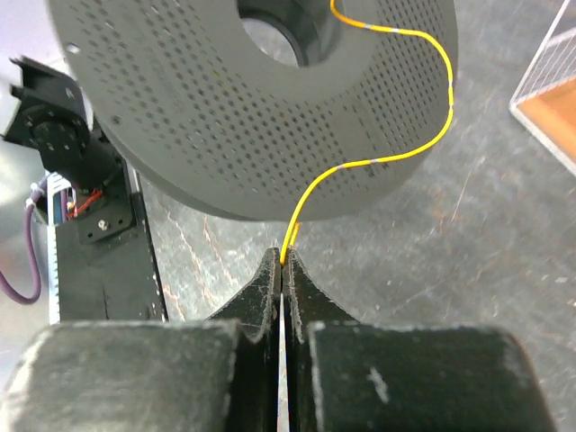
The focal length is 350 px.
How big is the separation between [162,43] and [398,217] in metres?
0.287

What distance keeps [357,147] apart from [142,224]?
329mm

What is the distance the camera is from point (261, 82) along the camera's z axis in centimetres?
15.4

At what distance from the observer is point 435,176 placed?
0.377 meters

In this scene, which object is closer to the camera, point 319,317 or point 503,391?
point 503,391

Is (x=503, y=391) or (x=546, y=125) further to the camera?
(x=546, y=125)

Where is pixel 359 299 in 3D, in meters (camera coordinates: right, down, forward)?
(0.069, 0.079, 0.334)

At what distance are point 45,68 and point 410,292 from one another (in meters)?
0.433

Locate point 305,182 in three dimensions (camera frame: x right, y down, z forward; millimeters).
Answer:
(9, -16, 162)

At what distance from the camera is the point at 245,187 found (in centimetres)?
15.1

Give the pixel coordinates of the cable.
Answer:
(395, 158)

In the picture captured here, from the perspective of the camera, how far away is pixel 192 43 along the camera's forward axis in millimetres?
144

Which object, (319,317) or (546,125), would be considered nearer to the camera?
(319,317)

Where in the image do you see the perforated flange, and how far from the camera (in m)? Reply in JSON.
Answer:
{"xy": [181, 108], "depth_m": 0.142}

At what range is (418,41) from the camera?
18.4cm

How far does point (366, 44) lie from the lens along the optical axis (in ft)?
0.570

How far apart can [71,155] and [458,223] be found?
0.412 m

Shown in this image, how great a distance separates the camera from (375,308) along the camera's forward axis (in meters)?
0.328

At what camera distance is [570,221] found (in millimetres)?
328
